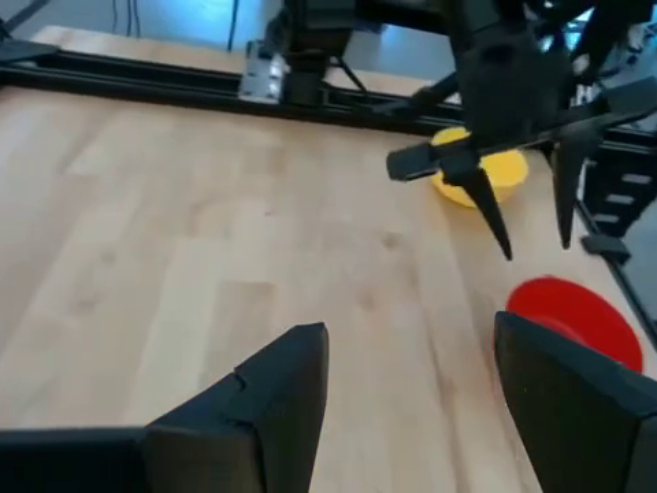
(1) Measure the gap from the fingertips to the red bowl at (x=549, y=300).
Solution: Approx. 35.1 cm
